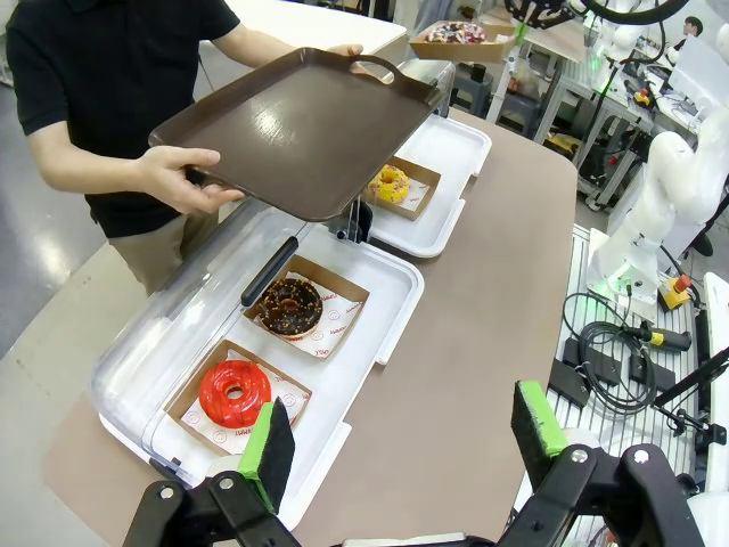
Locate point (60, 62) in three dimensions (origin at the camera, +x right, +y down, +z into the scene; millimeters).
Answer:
(-414, -297, 396)

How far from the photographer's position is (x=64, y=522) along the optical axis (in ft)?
3.060

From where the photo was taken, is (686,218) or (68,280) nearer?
(686,218)

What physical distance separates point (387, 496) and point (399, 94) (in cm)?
61.0

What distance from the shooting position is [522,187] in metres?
0.867

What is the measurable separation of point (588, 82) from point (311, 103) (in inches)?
82.32

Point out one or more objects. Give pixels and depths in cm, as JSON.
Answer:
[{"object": "brown tray", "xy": [292, 132], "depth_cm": 53.9}]

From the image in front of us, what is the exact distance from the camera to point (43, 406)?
114.4 cm

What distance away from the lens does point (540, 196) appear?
2.811 feet

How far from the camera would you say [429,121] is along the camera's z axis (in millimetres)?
946

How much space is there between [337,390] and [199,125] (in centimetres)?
41.1

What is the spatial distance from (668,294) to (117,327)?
1.832 m

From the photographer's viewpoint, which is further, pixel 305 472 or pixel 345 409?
pixel 345 409

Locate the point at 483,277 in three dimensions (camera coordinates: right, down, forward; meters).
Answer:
(0.207, -0.004, 0.698)

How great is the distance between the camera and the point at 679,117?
1.691m

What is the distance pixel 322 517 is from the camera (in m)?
0.443

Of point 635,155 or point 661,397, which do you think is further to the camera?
point 635,155

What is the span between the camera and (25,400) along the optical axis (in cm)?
113.3
